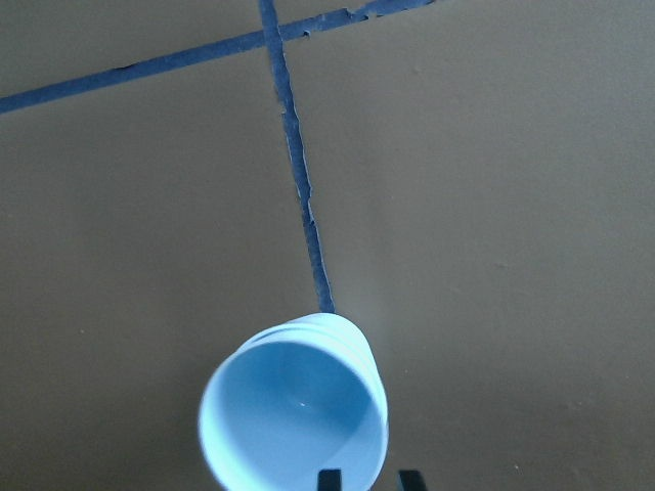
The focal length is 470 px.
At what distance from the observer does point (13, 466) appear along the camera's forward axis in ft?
1.05

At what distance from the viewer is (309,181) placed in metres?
0.29

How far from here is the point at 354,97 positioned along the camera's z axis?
28.5 centimetres

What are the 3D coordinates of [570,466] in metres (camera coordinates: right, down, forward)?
(0.146, 0.134, 0.284)

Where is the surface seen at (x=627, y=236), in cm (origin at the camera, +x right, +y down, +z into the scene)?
(17.3, -0.4, 27.4)

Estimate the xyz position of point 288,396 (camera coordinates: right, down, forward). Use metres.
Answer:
(-0.025, 0.093, 0.289)

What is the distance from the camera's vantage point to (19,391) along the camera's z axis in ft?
1.04

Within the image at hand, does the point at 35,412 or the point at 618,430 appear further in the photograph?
the point at 35,412

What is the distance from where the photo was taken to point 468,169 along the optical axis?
0.28 metres

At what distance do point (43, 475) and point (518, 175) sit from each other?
365 millimetres

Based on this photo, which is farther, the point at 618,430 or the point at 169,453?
the point at 169,453

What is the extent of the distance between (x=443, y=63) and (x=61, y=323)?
0.29m

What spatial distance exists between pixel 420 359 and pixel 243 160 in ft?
0.54

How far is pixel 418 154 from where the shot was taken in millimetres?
283

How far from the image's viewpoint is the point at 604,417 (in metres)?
0.28

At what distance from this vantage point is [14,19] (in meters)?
0.30

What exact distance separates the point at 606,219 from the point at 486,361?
0.356 ft

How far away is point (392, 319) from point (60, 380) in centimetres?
22.3

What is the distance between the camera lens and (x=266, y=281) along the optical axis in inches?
11.68

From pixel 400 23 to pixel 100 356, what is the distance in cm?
28.3

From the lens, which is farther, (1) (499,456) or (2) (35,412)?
(2) (35,412)
